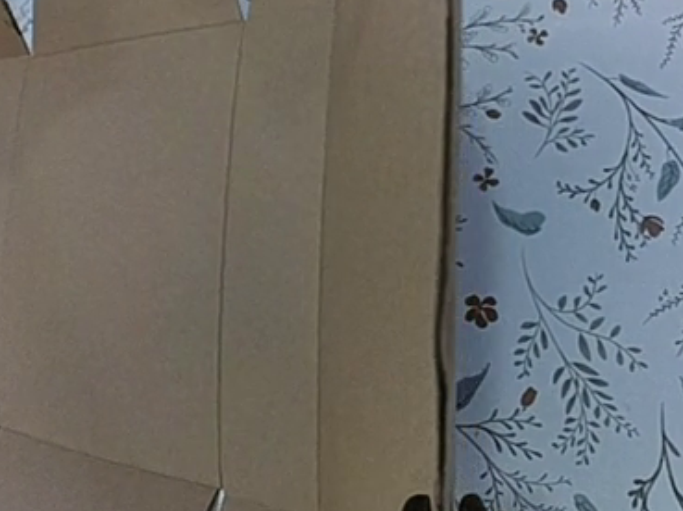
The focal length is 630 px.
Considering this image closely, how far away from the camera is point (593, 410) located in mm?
267

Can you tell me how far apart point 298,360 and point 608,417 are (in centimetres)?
14.6

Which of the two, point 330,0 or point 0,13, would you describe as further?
point 0,13

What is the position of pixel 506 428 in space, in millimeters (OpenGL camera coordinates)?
(74, -81, -279)

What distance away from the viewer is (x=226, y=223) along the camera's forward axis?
31.6cm

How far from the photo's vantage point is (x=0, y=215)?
1.156 ft

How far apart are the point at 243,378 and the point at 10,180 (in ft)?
0.63

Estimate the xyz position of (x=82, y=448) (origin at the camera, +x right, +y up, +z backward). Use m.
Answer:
(-0.148, -0.110, -0.328)

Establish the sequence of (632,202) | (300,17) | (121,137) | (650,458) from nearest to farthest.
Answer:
(650,458), (632,202), (300,17), (121,137)

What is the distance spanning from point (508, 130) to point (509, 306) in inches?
3.72

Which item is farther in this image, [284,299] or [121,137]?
[121,137]

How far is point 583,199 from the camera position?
0.970 feet

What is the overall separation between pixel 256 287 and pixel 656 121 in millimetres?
221

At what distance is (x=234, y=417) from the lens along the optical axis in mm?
305

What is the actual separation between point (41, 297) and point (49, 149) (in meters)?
0.09

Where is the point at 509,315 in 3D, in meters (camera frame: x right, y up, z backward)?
(0.080, -0.029, -0.293)

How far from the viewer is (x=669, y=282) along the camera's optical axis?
0.27 m

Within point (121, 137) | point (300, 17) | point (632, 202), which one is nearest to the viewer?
point (632, 202)

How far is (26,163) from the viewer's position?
13.78 inches

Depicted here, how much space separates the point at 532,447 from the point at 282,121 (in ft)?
0.65

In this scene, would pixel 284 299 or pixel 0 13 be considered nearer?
pixel 284 299

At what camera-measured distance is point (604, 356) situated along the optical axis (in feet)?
0.89

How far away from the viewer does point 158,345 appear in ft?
1.05
